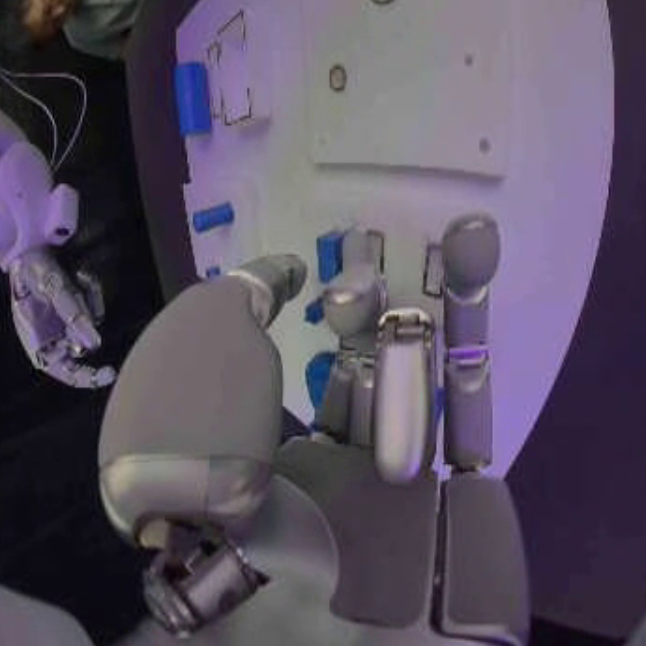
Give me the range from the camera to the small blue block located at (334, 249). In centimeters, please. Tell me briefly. It's 13.4 centimeters away.
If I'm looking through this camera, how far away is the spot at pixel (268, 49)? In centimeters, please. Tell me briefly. I'd say 13.0 centimeters.
